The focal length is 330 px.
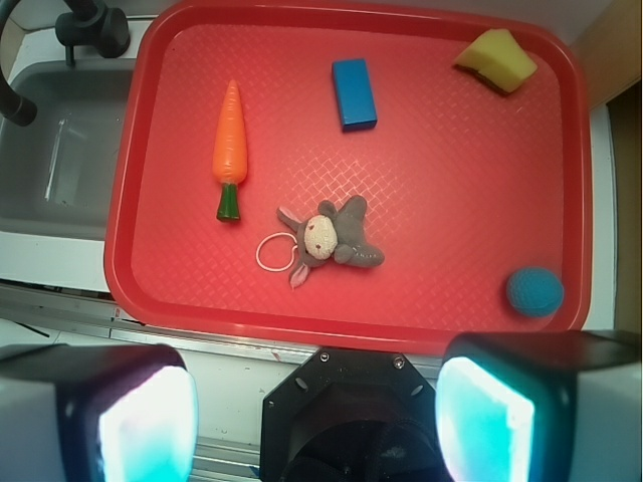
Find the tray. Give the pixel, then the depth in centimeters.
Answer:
[346, 316], 27.6 centimeters

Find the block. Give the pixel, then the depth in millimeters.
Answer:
(354, 93), 282 millimeters

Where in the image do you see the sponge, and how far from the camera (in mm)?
(494, 59), 270 mm

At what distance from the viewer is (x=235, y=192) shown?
10.78 inches

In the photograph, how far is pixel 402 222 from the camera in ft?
0.929

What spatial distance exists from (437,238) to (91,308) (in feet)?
1.021

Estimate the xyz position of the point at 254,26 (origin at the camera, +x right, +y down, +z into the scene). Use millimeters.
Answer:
(-48, -207, 302)

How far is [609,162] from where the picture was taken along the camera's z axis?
0.932 feet

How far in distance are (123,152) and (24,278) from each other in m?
0.154

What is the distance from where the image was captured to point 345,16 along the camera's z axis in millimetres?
291

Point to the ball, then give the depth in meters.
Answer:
(534, 292), 0.244 meters

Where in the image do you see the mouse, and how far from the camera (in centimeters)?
[329, 237], 24.1 centimeters

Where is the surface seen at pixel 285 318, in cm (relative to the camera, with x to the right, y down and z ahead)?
(-1.6, 6.1, 27.5)

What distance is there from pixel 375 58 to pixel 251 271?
223 millimetres

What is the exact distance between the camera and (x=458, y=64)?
0.957ft

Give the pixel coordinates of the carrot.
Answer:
(229,142)

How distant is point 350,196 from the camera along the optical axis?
0.286 metres

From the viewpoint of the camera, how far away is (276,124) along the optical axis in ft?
0.960

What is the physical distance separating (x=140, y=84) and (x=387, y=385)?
33.1cm

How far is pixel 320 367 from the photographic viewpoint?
258mm
